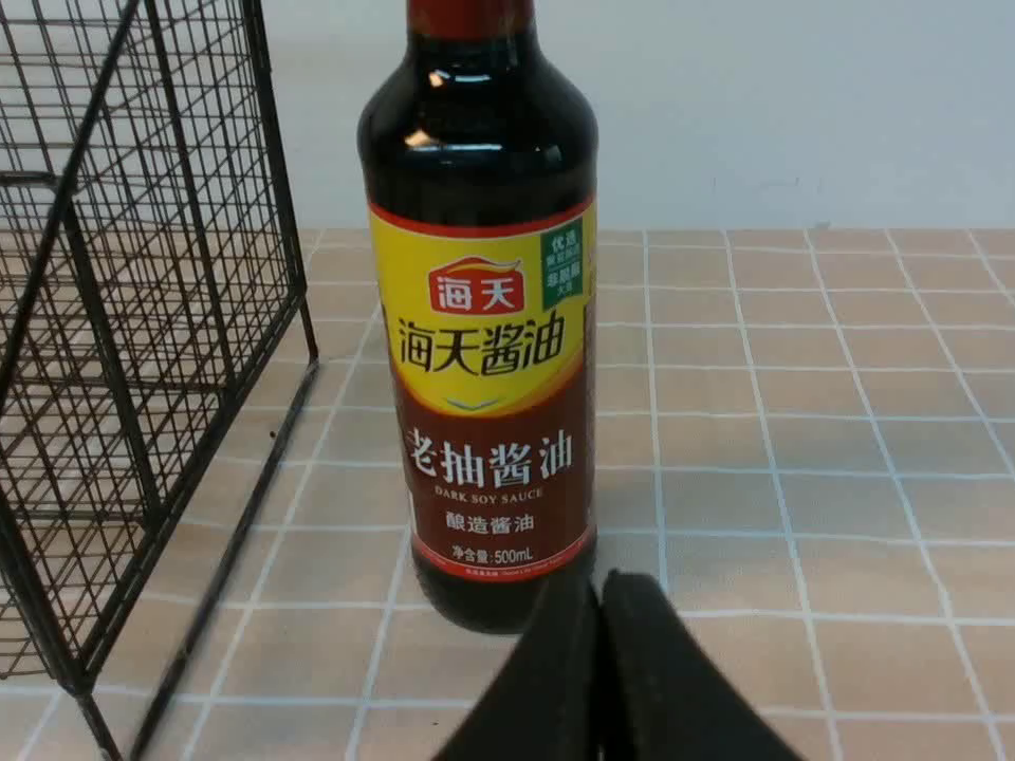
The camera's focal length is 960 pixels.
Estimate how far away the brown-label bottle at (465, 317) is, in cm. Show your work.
Actual span: about 6.1 cm
Endpoints: (384, 317), (595, 317)
Span in pixels = 595 - 384 = 211 px
Distance = focal length * actual span / span in pixels = 960 * 6.1 / 211 = 27.8 cm
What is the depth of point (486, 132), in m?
0.237
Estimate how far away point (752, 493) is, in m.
0.401
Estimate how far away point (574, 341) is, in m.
0.278
